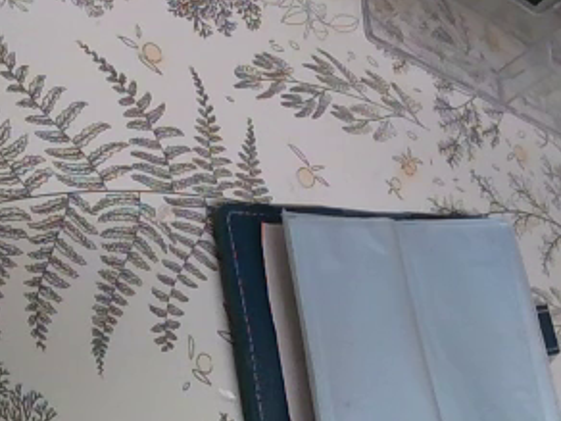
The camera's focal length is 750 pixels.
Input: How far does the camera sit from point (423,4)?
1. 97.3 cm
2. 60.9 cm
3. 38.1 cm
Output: 3
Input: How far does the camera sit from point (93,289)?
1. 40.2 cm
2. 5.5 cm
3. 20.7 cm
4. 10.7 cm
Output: 3
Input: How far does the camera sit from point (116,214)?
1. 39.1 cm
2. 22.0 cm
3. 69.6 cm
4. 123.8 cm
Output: 2
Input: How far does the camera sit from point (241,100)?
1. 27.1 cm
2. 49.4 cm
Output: 1
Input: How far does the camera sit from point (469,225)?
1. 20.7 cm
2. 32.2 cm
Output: 2
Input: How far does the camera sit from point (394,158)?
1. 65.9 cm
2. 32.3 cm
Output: 2
